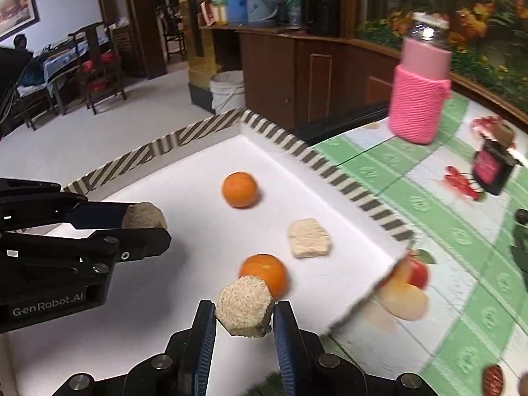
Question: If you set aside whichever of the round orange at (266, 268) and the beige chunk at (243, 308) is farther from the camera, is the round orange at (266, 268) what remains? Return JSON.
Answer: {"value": "no"}

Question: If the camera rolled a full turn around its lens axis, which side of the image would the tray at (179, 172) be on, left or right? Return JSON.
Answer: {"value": "left"}

